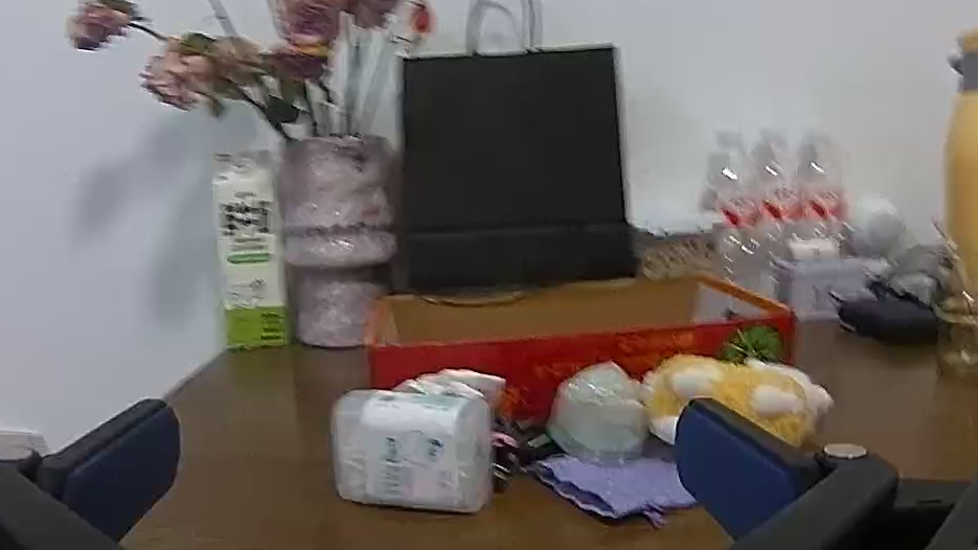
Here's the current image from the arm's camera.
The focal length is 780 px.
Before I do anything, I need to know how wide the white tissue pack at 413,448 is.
approx. 9.1 cm

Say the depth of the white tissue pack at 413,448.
approx. 41.6 cm

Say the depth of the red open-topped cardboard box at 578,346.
approx. 54.9 cm

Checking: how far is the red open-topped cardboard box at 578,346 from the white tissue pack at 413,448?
approx. 18.0 cm

